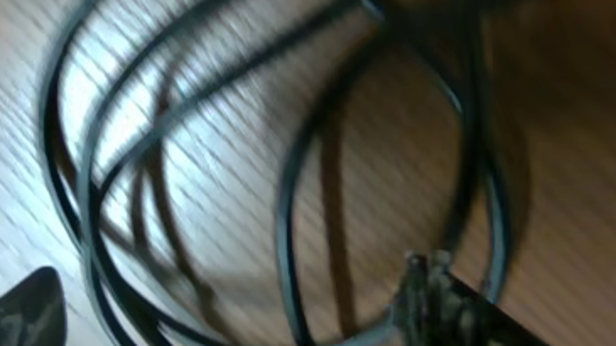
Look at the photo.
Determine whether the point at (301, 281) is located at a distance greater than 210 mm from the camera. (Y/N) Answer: N
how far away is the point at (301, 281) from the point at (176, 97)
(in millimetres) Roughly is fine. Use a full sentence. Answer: Going straight from the point at (176, 97) to the point at (301, 281) covers 61 mm.
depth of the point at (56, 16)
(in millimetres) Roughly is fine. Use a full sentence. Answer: In camera coordinates, the point at (56, 16) has a depth of 134 mm.
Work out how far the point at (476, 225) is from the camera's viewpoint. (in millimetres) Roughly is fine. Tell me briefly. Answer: The depth of the point at (476, 225) is 146 mm.
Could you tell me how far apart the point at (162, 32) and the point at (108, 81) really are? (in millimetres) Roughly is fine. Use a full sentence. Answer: As the crow flies, the point at (162, 32) to the point at (108, 81) is 21 mm.
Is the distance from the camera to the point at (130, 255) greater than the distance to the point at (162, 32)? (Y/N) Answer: Y
